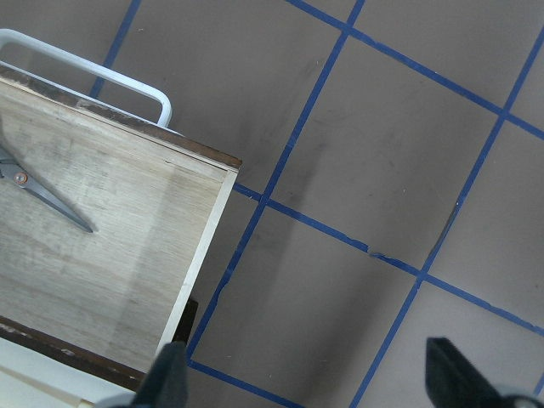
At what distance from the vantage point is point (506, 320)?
1.812 ft

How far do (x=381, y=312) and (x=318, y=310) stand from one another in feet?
0.286

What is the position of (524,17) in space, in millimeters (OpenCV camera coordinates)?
(324, -242, 511)

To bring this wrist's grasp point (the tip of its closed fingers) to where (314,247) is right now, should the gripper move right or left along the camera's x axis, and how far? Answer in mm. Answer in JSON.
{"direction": "right", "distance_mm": 39}

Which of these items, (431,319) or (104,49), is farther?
(431,319)

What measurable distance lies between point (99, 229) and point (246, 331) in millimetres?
244

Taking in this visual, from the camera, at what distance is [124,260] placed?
1.266ft

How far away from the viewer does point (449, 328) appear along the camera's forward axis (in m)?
0.547

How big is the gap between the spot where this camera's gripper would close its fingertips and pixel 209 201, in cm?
25.1

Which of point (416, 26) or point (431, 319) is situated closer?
point (416, 26)

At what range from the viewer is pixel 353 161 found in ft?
1.686

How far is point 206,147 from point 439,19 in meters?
0.369

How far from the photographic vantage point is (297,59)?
496 millimetres

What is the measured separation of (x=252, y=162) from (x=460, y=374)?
0.409m

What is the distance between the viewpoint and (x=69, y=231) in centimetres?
38.0

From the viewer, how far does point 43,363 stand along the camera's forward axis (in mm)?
291

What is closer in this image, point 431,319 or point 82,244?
point 82,244

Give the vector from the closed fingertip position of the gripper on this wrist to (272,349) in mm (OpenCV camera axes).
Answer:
(-17, 140, 371)

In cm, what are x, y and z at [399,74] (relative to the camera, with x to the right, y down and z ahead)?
(15.7, -16.4, 50.7)

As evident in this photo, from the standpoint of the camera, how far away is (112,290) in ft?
1.264

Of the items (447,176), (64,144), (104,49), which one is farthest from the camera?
(447,176)

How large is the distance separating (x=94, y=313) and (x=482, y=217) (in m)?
0.490

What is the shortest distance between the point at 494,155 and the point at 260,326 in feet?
1.277

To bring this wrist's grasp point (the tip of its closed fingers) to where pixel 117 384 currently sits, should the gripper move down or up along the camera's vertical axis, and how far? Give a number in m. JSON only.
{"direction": "down", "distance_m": 0.082}

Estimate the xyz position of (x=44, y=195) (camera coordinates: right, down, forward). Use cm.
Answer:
(-22.4, -0.5, 37.7)

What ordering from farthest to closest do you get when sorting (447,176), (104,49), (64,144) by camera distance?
(447,176), (104,49), (64,144)

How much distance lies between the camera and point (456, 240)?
0.535 metres
